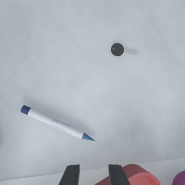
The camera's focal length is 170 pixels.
- What's the depth of the key @ (120, 50) in this frame, in metres?
- Maybe 0.327 m.
- How far is the marker @ (55, 122) away from the key @ (120, 50), in metres?
- It comes to 0.181 m.
- How much farther away does point (162, 24) sit than the marker @ (55, 122), in metres?
- Just about 0.070 m.
- What's the camera depth reading for point (81, 180), in metres?
- The camera is 0.282 m from point (81, 180).
- What's the depth to point (34, 54), in metres?
- The depth is 0.309 m.
- I'd like the distance from the camera to point (90, 42). In metres, please.
- I'd say 0.326 m.
- What is the depth value of point (50, 5), in metres?
- It's roughly 0.328 m from the lens.
- Estimate the camera's range to point (73, 106). In metres, please.
- 0.302 m from the camera.
